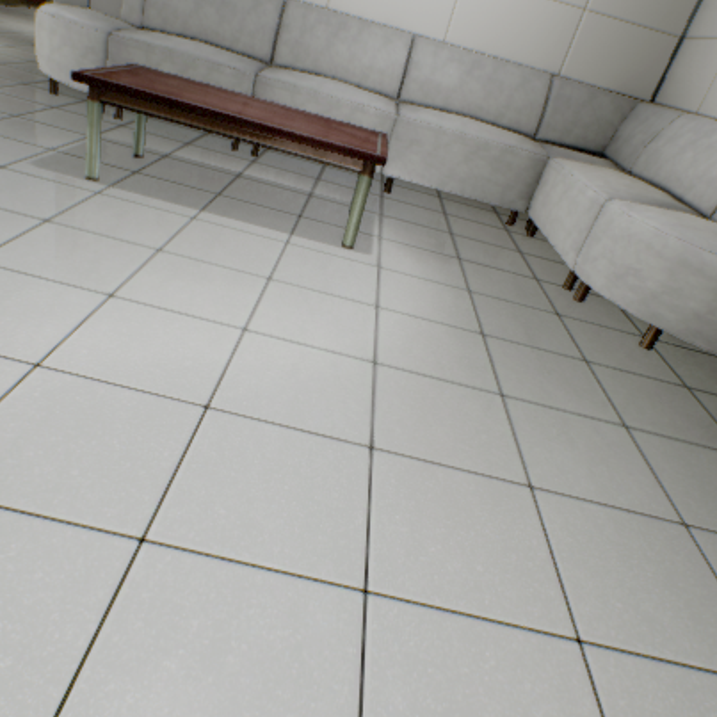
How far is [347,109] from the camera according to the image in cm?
410

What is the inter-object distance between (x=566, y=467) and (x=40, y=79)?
5243 mm

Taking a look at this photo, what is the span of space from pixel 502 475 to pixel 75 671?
1.23 metres

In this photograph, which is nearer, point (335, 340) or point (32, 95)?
point (335, 340)

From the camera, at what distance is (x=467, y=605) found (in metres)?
1.32

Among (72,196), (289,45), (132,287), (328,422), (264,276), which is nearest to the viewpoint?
(328,422)

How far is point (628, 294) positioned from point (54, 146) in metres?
3.36

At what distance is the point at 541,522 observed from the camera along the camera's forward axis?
1634mm

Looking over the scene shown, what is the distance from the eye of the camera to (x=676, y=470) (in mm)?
2061

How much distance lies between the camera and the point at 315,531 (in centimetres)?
139

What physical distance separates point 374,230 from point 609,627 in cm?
263

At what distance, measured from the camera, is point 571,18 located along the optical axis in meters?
4.52

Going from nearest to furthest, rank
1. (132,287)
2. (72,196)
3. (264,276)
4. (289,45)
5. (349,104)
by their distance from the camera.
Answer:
1. (132,287)
2. (264,276)
3. (72,196)
4. (349,104)
5. (289,45)

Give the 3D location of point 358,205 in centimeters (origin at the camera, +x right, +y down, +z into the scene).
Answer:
(0, -82, 300)

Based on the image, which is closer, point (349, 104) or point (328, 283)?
point (328, 283)

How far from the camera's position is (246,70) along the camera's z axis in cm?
403

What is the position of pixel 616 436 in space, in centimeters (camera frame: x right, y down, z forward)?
(95, 29, 215)

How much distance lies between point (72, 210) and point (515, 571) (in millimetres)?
2409

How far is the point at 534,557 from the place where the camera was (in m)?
1.51

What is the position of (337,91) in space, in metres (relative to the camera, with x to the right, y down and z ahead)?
(-0.16, -1.97, 4.12)

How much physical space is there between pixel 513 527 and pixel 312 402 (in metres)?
0.70

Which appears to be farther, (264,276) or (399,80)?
(399,80)

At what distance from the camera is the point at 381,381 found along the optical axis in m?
2.04
